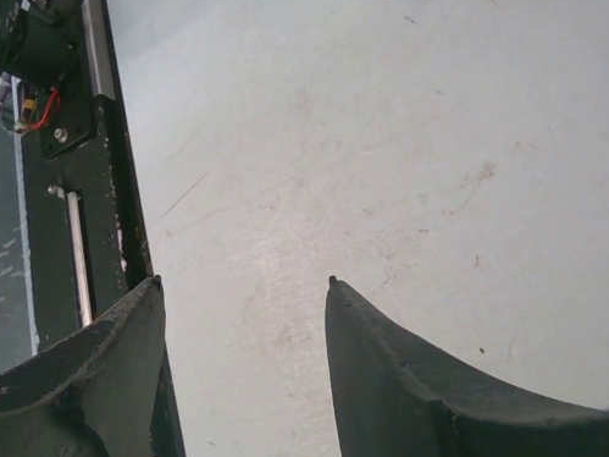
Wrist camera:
**Question:** From this vantage point, how far off is the surface at <496, 341>?
**Answer:** 12.6 inches.

**Question:** Range to the surface at <215, 336>?
**Answer:** 15.7 inches.

**Question:** From where this photo was taken, how far away is the surface at <20, 36>?
**Answer:** 17.8 inches.

**Question:** Of the surface at <355, 213> and the surface at <204, 203>, which lies nearer to the camera?
**Answer:** The surface at <355, 213>.

**Question:** What depth would a depth sensor at the camera report for the surface at <98, 169>?
**Answer:** 19.0 inches.

**Question:** Between the surface at <215, 336> and the surface at <20, 36>, how far is it?
**Answer:** 12.8 inches.

**Question:** Not the pixel distance, the real one: how far is the surface at <355, 213> from the surface at <404, 174>?
**Answer:** 1.6 inches.

**Question:** please estimate depth for the surface at <404, 174>
**Answer:** 14.2 inches.

